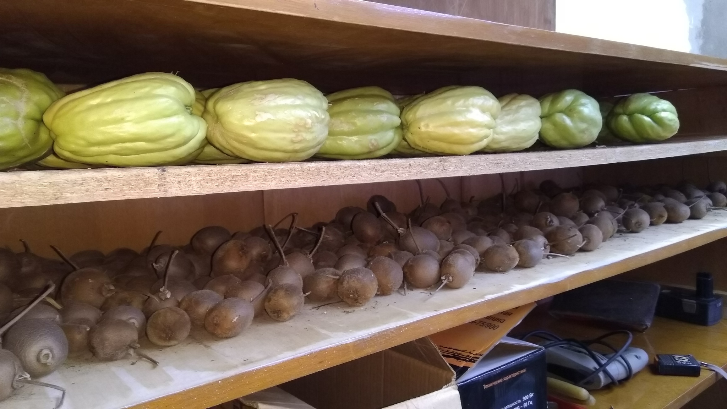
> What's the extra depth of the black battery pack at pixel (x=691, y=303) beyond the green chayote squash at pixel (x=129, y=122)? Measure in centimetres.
66.6
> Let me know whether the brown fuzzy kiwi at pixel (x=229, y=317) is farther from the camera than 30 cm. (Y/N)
Y
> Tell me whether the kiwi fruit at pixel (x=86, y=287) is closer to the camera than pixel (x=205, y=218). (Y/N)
Y
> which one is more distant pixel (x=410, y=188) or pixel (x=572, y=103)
pixel (x=410, y=188)
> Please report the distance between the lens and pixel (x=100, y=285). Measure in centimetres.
63.6
